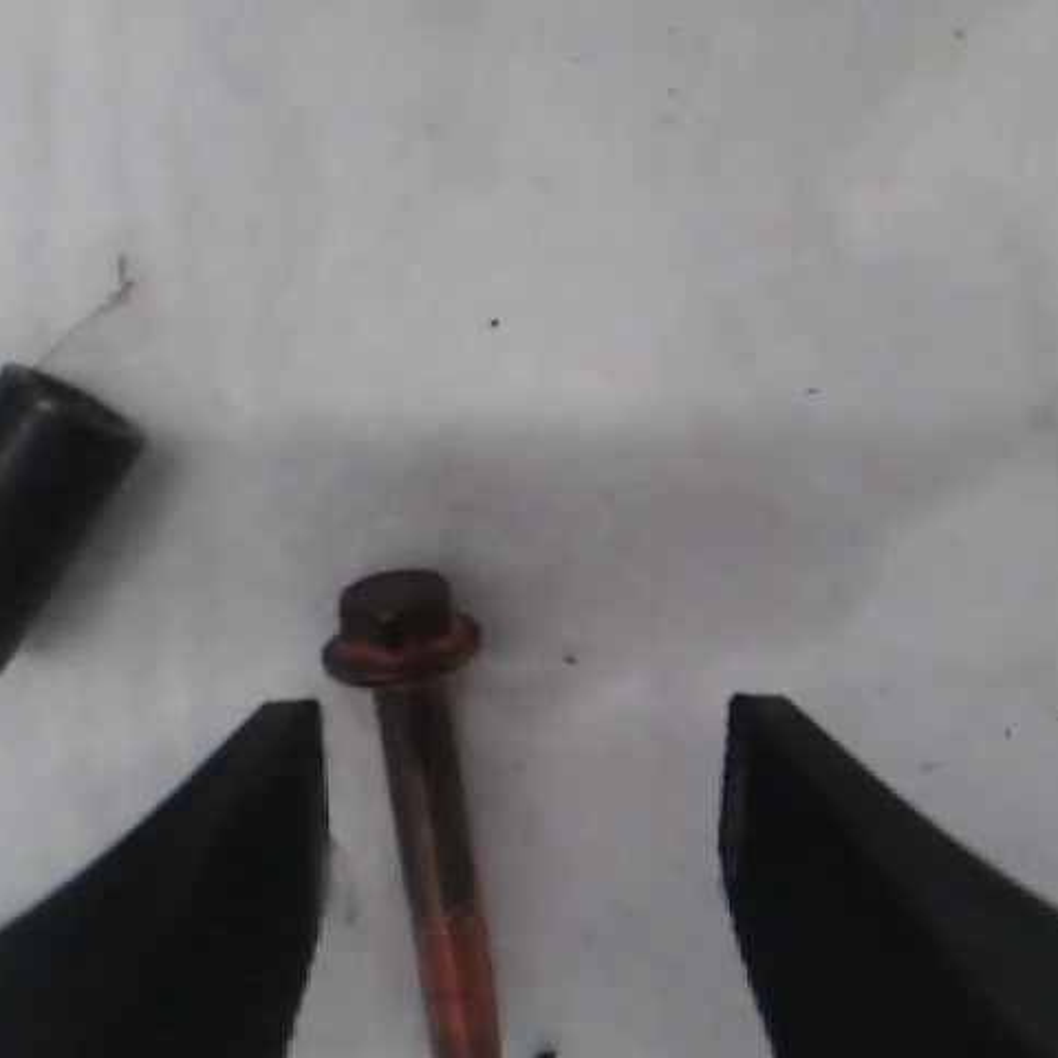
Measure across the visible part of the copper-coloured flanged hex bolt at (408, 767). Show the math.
Real span ≈ 5.6 cm
Opposite edges: (398, 572), (420, 983)
Span in the image = √((420 − 398)² + (983 − 572)²) = 412 px
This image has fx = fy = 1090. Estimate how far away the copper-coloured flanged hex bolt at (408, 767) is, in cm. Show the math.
Distance = focal length × real span ÷ span in the image = 1090 × 5.6 ÷ 412 = 14.8 cm
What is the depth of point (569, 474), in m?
0.146
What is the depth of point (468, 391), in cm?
14.2
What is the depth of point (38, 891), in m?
0.144
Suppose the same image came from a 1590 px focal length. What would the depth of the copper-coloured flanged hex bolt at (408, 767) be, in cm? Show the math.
Distance = focal length × real span ÷ span in the image = 1590 × 5.6 ÷ 412 = 21.6 cm
